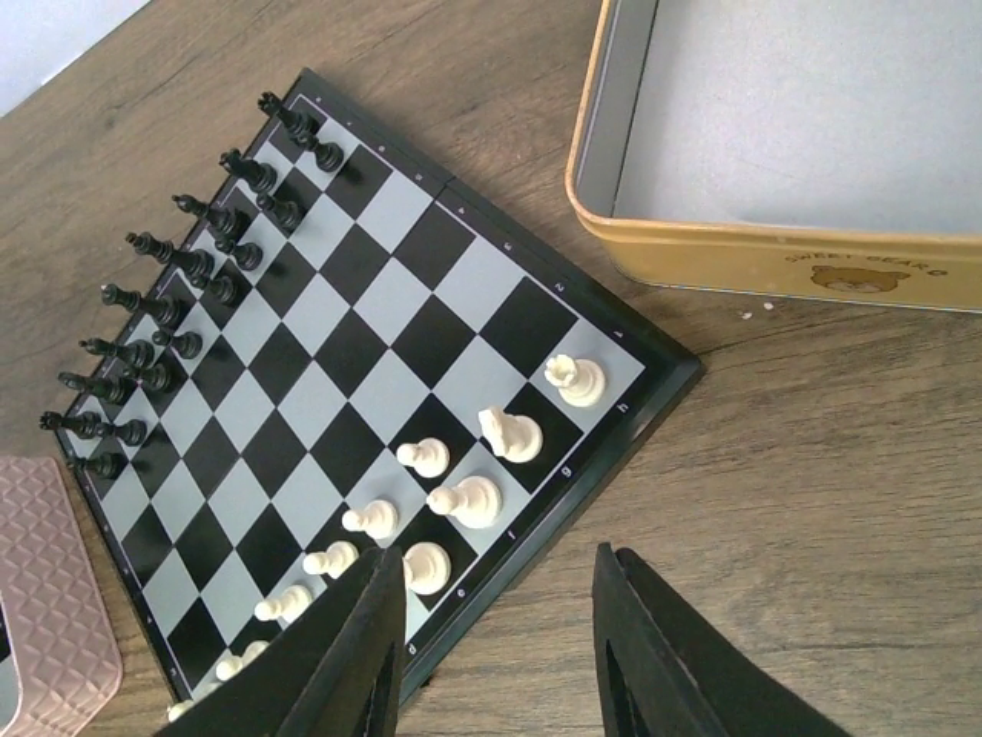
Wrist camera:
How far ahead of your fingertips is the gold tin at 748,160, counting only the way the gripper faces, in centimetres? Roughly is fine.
Approximately 17 centimetres
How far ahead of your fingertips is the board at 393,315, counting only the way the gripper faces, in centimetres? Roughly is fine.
Approximately 19 centimetres
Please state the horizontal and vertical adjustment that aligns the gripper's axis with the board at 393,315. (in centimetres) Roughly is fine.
5 centimetres to the left, 2 centimetres down
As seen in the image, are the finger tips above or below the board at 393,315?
Below
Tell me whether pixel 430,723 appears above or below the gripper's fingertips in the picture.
Below
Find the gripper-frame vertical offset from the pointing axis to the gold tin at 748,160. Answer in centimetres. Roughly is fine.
5 centimetres up
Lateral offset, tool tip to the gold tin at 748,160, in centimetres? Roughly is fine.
10 centimetres to the right
